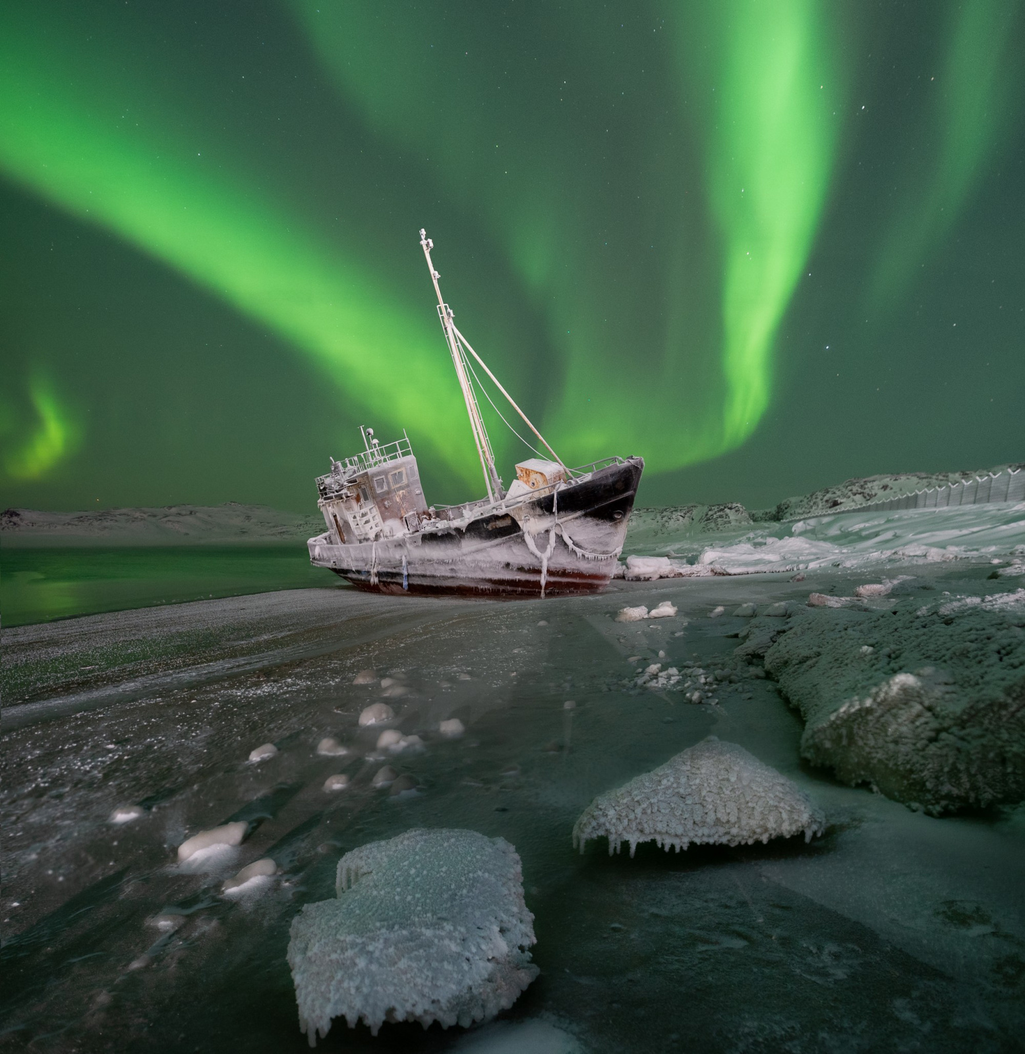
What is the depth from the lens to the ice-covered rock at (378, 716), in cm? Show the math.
Opposite edges: (358, 721), (393, 712)
Actual size parallel to the image plane ≈ 30.9 cm
Size in pixels = √((393 - 358)² + (721 - 712)²) = 36 px
Focal length ≈ 510 px
Distance from the camera = focal length × actual size / size in pixels = 510 × 30.9 / 36 = 437.8 cm
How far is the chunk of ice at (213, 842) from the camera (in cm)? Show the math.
Opposite edges: (177, 851), (248, 829)
Actual size parallel to the image plane ≈ 38.3 cm
Size in pixels = √((248 - 177)² + (851 - 829)²) = 74 px
Distance from the camera = focal length × actual size / size in pixels = 510 × 38.3 / 74 = 264.0 cm
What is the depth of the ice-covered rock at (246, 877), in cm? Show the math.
Opposite edges: (222, 891), (277, 865)
Actual size parallel to the image plane ≈ 27.5 cm
Size in pixels = √((277 - 222)² + (891 - 865)²) = 61 px
Distance from the camera = focal length × actual size / size in pixels = 510 × 27.5 / 61 = 229.9 cm
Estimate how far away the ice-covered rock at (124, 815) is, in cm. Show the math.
Opposite edges: (109, 818), (143, 810)
Actual size parallel to the image plane ≈ 21.0 cm
Size in pixels = √((143 - 109)² + (818 - 810)²) = 35 px
Distance from the camera = focal length × actual size / size in pixels = 510 × 21.0 / 35 = 306.0 cm
